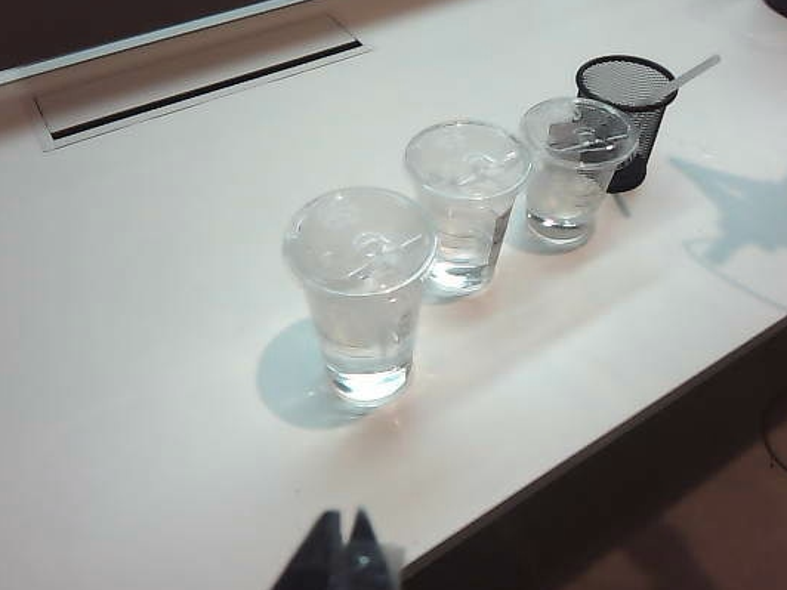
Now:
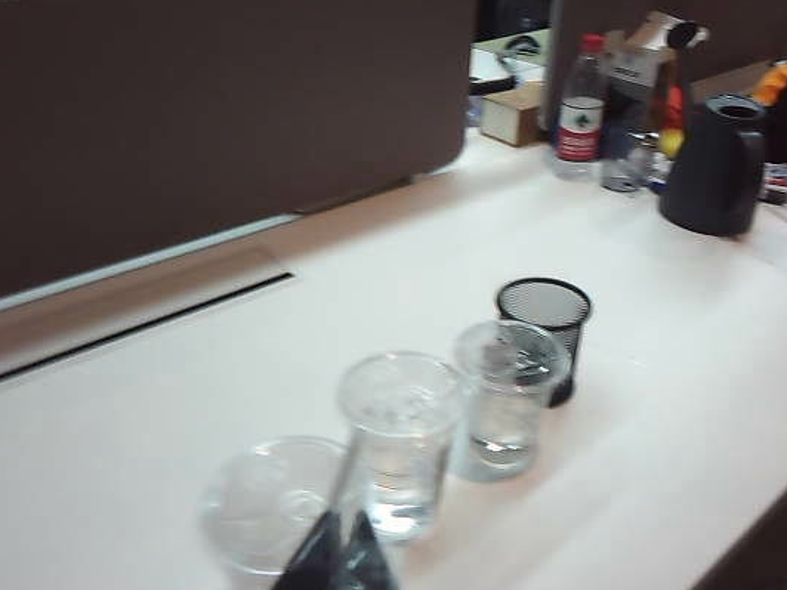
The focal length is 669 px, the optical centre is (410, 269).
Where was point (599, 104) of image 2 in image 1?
out of view
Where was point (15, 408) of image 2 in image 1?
[105, 154]
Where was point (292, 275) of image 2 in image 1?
[362, 44]
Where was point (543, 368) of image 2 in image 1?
[608, 146]
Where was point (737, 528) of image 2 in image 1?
[775, 312]
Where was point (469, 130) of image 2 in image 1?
out of view
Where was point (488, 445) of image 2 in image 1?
[545, 222]
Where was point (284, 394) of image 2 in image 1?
[352, 160]
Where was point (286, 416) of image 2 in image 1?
[353, 180]
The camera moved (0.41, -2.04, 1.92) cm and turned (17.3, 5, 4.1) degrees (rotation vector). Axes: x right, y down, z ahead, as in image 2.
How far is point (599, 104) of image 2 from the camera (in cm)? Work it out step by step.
Same point in image 1: out of view, so can't triangulate
Estimated depth ≈ 111.0 cm
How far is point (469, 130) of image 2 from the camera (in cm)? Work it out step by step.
Same point in image 1: out of view, so can't triangulate
Estimated depth ≈ 137.5 cm
